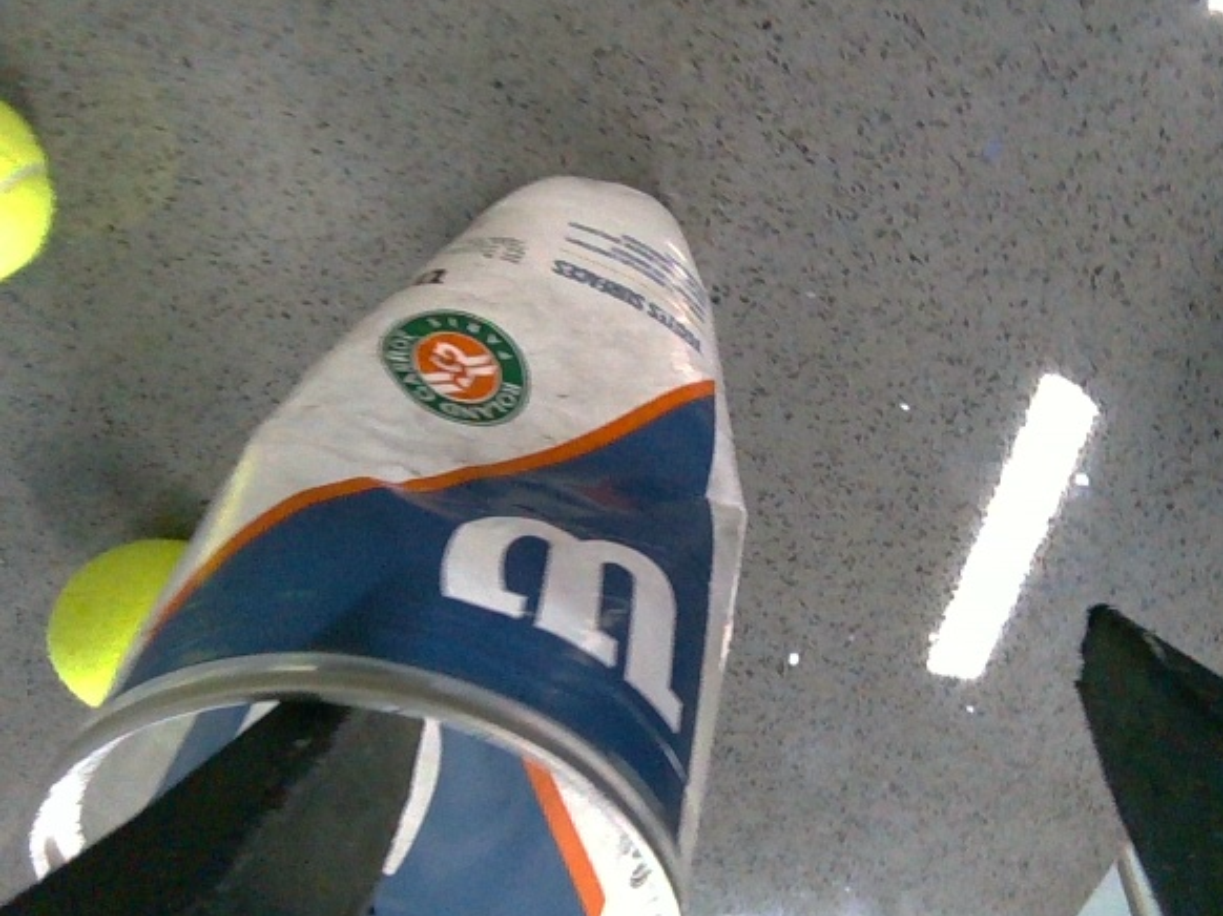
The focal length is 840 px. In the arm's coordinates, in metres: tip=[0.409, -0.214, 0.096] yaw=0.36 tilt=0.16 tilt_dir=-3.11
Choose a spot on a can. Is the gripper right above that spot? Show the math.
Can: at (494, 646)
Going straight down, the gripper lands at: (784, 269)
Error right in the image ≈ -0.026 m
Error up in the image ≈ 0.009 m (measured parallel to the ground, though from here the point appears below the landing spot)
Image right, in the arm's axes = (cos(yaw), sin(yaw)) = (cos(0.36), sin(0.36)) = (0.936, 0.352)
Image up, in the arm's axes = (-sin(yaw), cos(yaw)) = (-0.352, 0.936)
Move = error right × image right + error up × image up = -0.026 × (0.936, 0.352) + 0.009 × (-0.352, 0.936) = (-0.028, -0.001) m
Target = tip + move = (0.409, -0.214) + (-0.028, -0.001) = (0.381, -0.215) m
Length of the move = √((-0.028)² + (-0.001)²) = 0.028 m
Lined up (within 0.02 m)? 0.028 ≥ 0.02, so no
